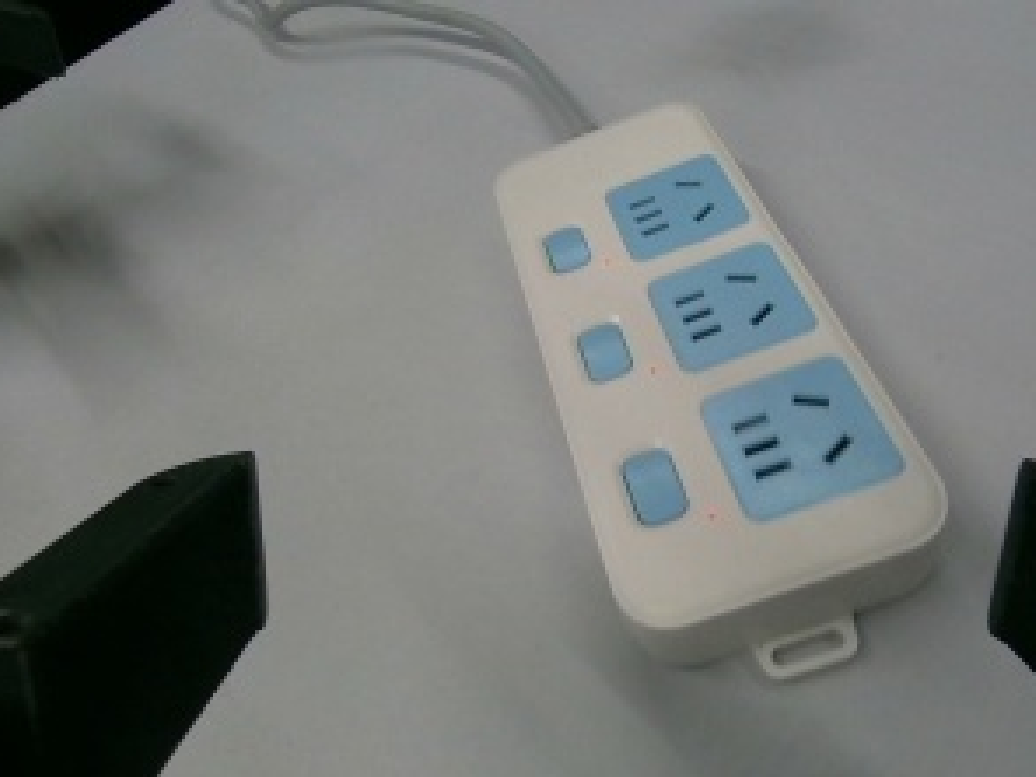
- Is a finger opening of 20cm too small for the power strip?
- No.
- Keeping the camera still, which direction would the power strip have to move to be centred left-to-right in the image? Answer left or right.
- Left.
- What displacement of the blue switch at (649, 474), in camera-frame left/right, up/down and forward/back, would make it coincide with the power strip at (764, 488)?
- Right by 2.3cm / down by 0.2cm / back by 1.0cm.
